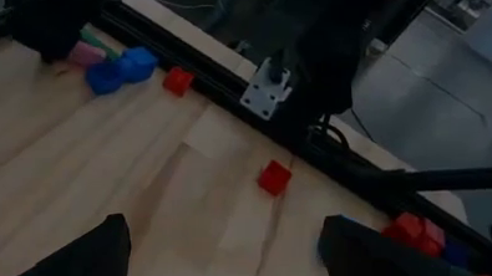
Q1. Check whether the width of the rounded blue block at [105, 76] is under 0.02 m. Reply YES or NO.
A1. NO

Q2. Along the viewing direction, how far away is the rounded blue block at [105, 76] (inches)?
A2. 19.0 in

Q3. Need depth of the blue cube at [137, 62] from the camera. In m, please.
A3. 0.515 m

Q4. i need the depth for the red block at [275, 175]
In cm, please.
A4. 49.5 cm

